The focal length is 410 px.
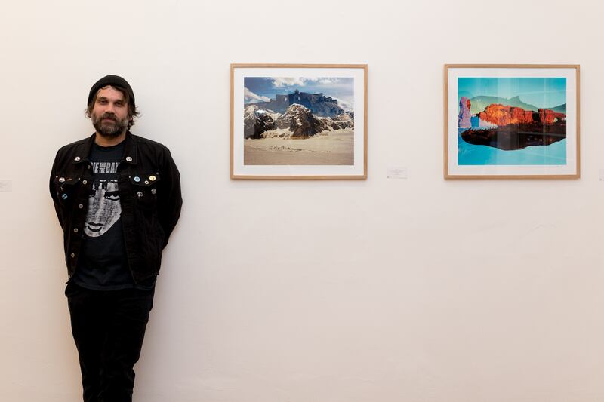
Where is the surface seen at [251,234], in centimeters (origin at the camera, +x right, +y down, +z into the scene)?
(-29, 19, 237)

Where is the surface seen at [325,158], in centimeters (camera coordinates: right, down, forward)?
(13, -24, 236)

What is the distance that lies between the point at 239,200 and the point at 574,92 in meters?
2.02

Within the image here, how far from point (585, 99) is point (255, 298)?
7.32ft

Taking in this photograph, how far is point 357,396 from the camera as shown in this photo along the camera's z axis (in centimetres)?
237

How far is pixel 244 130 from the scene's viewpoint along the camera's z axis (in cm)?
236

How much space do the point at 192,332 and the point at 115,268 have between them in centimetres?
61

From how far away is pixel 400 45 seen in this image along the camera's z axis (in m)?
2.37

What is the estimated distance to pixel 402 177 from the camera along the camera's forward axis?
2375 mm

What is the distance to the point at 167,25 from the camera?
235cm

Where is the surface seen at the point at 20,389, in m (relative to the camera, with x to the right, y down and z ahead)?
(-1.61, 1.08, 2.35)

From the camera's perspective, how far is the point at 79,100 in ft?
7.73

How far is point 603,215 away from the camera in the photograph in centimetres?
239

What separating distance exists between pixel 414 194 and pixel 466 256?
0.47m

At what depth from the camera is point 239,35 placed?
236 centimetres

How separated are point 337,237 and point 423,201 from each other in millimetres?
540

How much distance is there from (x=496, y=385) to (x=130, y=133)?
2503 millimetres

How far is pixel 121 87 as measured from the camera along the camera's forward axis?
216 centimetres
